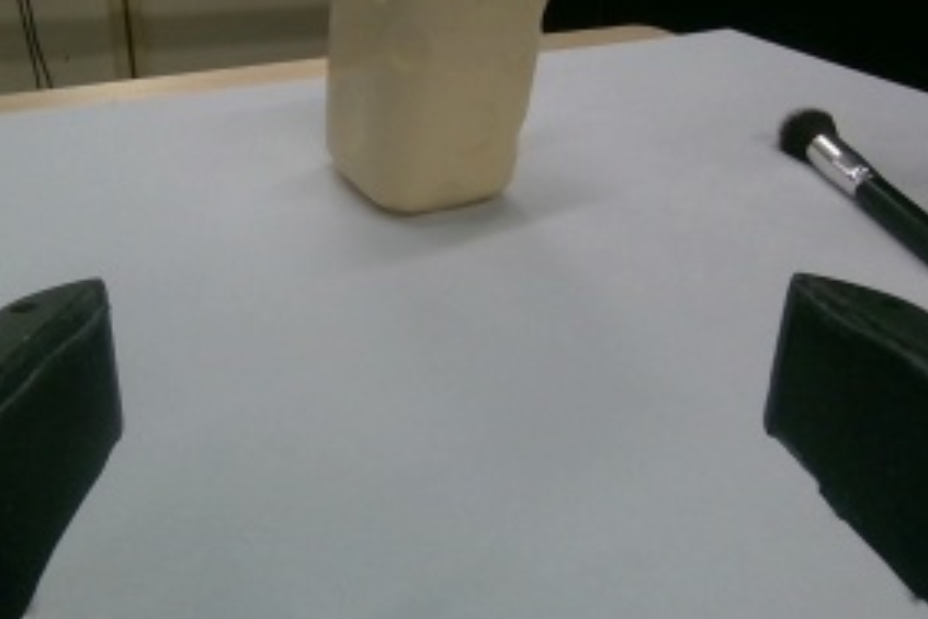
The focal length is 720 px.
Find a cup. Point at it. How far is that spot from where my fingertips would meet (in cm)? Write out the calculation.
Where the fingertips would meet: pixel (433, 308), depth ≈ 11.4 cm
Cup: pixel (432, 37), depth ≈ 29.3 cm
Ahead = object depth - fingertip depth = 29.3 - 11.4 = 17.9 cm
Right of the fingertips ≈ 1.5 cm
Down from the fingertips ≈ -9.9 cm
Distance = √(ahead² + right² + down²) = √(17.9² + 1.5² + (-9.9)²) = 20.5 cm
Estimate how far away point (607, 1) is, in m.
1.563
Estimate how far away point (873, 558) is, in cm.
20.3
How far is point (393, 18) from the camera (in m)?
0.291
